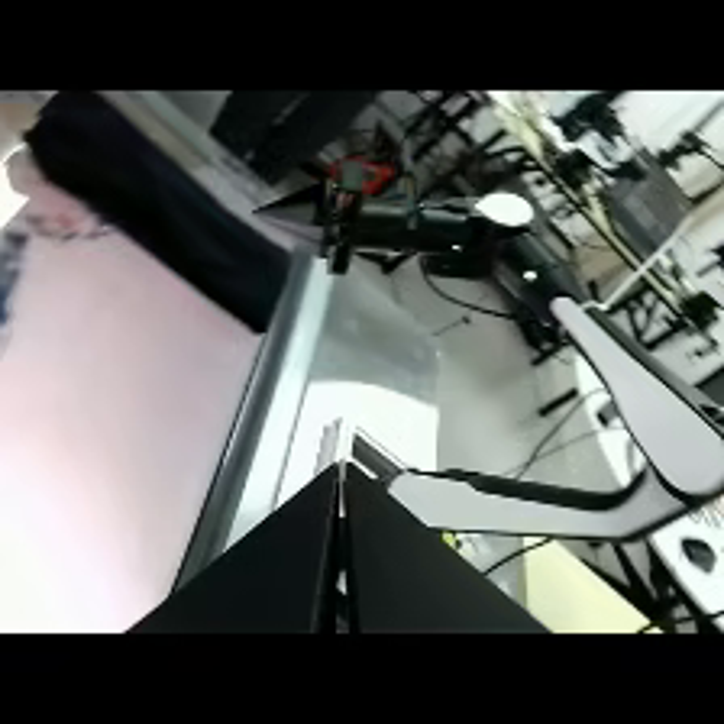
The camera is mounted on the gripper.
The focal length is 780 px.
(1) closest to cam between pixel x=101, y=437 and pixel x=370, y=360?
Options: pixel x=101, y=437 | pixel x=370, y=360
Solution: pixel x=101, y=437
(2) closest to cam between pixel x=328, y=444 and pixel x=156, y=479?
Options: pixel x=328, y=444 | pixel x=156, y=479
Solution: pixel x=156, y=479
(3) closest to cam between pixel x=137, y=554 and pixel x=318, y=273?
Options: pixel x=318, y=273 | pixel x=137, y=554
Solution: pixel x=137, y=554
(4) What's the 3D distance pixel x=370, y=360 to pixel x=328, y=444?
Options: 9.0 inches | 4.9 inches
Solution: 9.0 inches
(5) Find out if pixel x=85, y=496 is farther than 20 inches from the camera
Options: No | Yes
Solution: Yes
